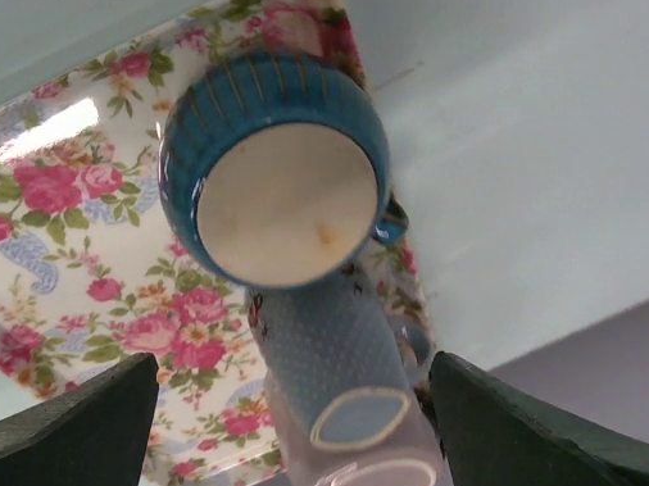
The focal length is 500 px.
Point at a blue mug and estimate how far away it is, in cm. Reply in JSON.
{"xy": [275, 175], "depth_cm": 15.9}
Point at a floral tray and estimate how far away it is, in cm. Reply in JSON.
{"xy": [27, 235], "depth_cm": 22.0}
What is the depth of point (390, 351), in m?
0.220
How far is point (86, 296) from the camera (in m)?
0.247
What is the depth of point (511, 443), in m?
0.094
